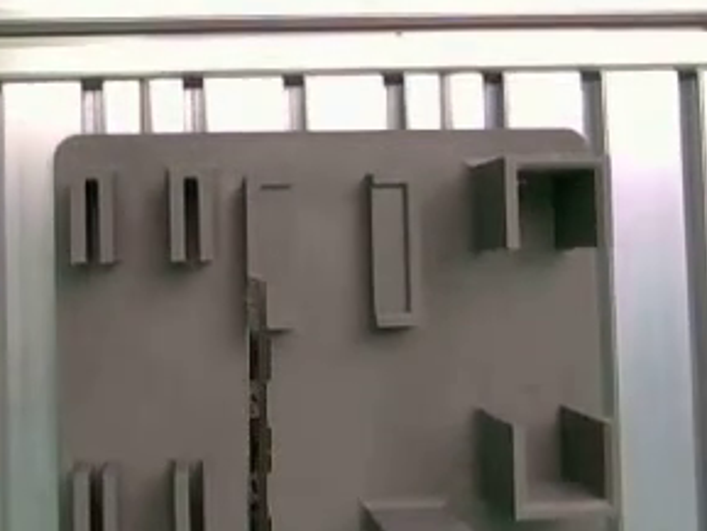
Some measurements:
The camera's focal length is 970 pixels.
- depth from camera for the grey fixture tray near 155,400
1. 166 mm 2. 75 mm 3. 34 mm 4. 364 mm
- 4
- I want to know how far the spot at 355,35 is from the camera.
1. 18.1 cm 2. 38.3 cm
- 2
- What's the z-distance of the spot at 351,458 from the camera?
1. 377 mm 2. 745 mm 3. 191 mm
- 1
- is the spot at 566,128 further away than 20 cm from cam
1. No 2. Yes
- 2
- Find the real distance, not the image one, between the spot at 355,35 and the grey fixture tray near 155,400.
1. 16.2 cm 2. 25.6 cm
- 1
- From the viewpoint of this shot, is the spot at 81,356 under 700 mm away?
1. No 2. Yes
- 2
